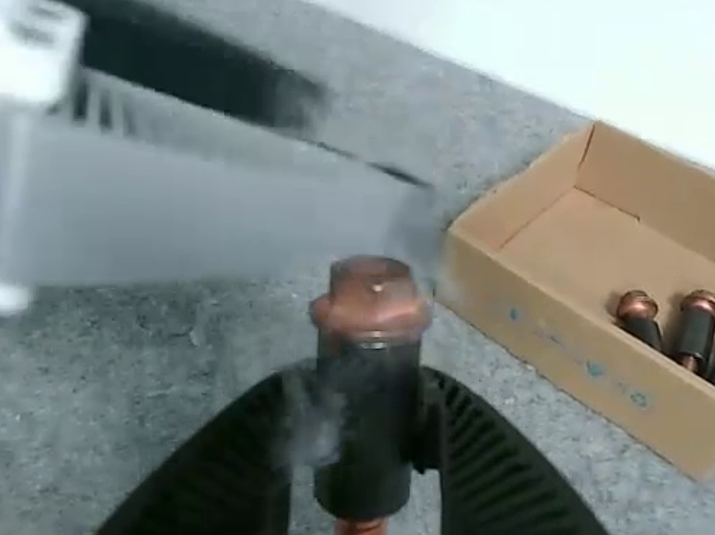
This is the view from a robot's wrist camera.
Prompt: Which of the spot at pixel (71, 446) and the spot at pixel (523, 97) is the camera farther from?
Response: spot at pixel (523, 97)

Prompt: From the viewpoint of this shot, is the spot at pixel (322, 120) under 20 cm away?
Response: No

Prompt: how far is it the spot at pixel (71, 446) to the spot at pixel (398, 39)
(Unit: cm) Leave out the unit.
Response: 42.6

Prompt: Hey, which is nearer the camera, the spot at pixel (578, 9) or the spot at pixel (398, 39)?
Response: spot at pixel (578, 9)

